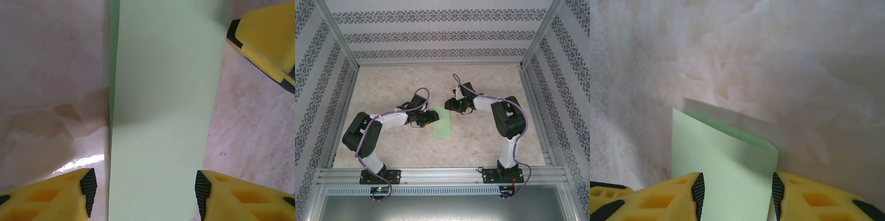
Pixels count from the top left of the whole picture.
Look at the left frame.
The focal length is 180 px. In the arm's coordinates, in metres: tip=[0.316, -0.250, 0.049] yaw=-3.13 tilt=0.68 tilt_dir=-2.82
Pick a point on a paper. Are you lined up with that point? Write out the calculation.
Paper: pixel (161, 115)
Spot straight below the gripper: (114, 153)
Gap right in the image ≈ 0.039 m
Gap up in the image ≈ 0.020 m
Image right, in the arm's axes = (cos(yaw), sin(yaw)) = (cos(-3.13), sin(-3.13)) = (-1.000, -0.012)
Image up, in the arm's axes = (-sin(yaw), cos(yaw)) = (0.012, -1.000)
Move = gap right · image right + gap up · image up = 0.039 · (-1.000, -0.012) + 0.020 · (0.012, -1.000) = (-0.039, -0.020) m
Target = tip + move = (0.316, -0.250) + (-0.039, -0.020) = (0.277, -0.270) m
Length of the move = √((-0.039)² + (-0.020)²) = 0.044 m
Lined up (within 0.02 m)? 0.044 ≥ 0.02, so no
